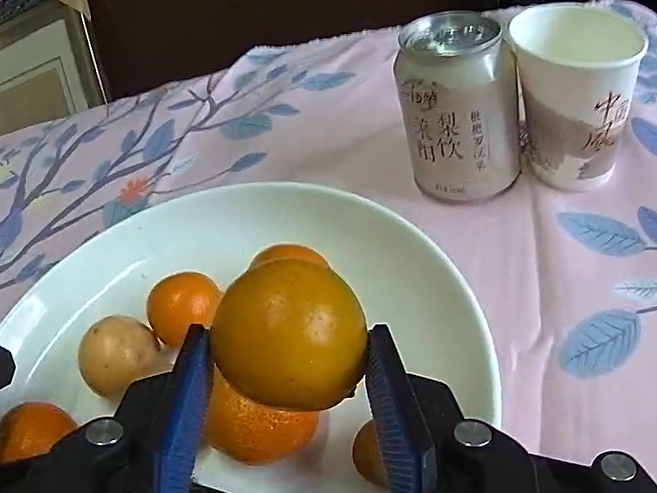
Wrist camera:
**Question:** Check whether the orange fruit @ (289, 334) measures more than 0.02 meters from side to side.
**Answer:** yes

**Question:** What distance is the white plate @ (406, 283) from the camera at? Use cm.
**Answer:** 20.7 centimeters

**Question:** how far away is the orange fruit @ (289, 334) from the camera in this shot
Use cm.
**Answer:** 10.4 centimeters

